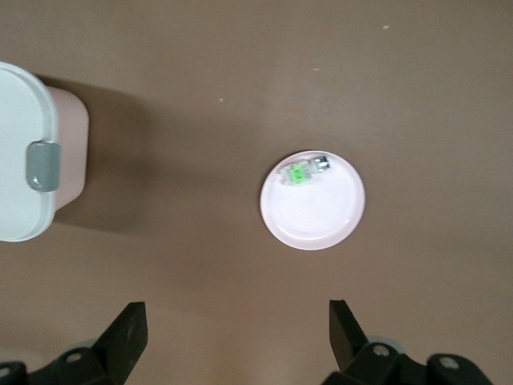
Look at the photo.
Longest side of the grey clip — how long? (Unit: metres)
My estimate is 0.066 m.

